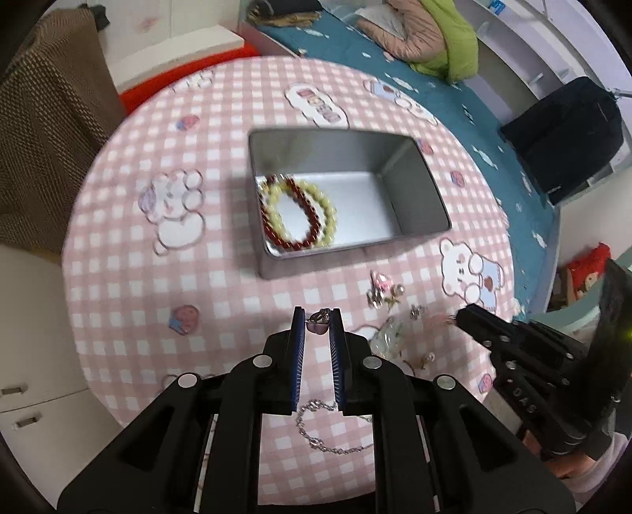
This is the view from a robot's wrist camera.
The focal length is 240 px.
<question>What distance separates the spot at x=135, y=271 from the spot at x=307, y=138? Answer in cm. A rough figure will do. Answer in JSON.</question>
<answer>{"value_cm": 17}</answer>
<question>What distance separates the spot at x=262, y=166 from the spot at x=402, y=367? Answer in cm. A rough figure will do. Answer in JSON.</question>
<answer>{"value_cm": 22}</answer>
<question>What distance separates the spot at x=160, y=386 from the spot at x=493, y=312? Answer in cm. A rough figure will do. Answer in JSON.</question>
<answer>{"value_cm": 37}</answer>
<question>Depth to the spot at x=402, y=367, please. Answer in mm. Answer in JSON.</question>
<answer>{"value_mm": 197}</answer>
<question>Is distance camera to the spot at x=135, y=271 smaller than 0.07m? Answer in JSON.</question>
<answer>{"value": false}</answer>
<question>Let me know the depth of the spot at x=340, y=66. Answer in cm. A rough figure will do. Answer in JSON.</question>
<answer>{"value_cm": 30}</answer>
